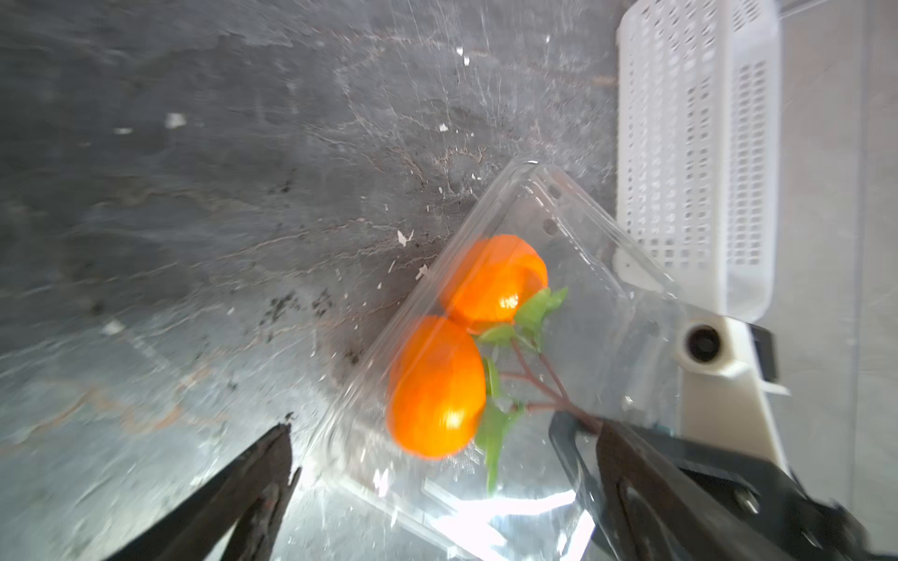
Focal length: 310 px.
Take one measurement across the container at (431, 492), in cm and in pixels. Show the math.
Physical size ≈ 31.4 cm
Edge pixels: (416, 533), (633, 241)
Apparent size = √((633 - 416)² + (533 - 241)²) = 364 px
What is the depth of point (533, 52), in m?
0.260
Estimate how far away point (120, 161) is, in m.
0.116
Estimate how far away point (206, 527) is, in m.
0.063
